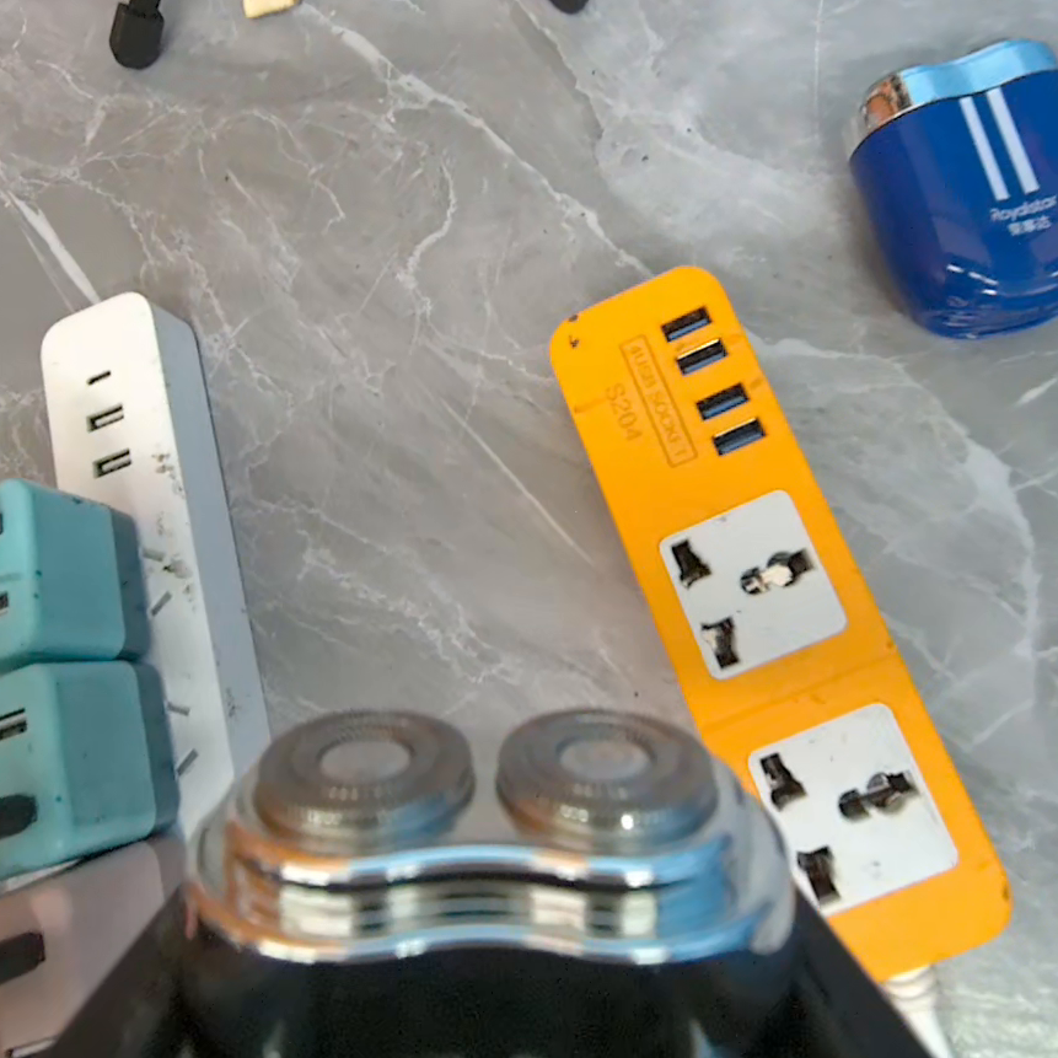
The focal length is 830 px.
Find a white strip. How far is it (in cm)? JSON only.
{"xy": [151, 433], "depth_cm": 24.6}
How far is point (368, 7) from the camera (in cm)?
30.2
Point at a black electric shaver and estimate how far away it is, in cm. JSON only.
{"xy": [483, 847], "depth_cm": 6.5}
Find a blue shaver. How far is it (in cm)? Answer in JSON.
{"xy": [983, 193], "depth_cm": 20.8}
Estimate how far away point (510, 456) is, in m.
0.250
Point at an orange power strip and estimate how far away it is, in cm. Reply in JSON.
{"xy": [767, 612], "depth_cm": 19.6}
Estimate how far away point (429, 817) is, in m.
0.067
